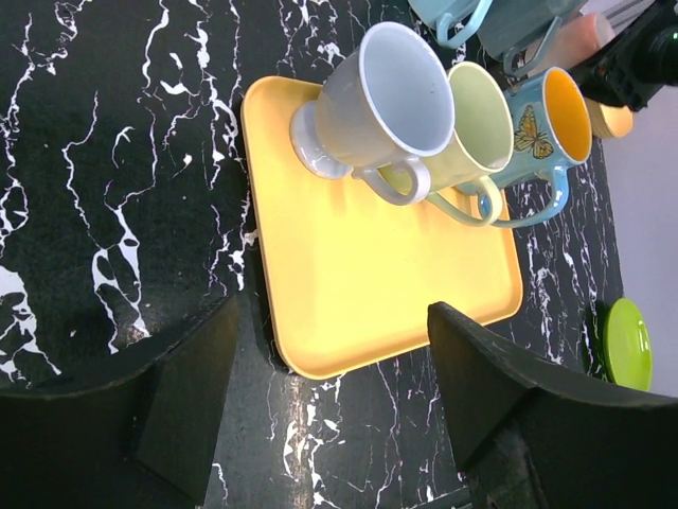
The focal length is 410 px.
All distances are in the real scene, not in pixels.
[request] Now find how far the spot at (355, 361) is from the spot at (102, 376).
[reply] 24.8 centimetres
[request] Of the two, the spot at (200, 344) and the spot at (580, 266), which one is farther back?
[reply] The spot at (580, 266)
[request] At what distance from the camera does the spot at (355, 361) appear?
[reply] 31.1 centimetres
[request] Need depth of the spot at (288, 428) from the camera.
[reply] 28.0 centimetres
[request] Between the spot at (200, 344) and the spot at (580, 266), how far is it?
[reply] 60.7 centimetres
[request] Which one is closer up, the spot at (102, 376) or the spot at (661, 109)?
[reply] The spot at (102, 376)
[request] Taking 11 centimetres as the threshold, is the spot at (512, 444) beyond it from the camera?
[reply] No
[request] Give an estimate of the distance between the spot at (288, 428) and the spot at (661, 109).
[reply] 80.2 centimetres
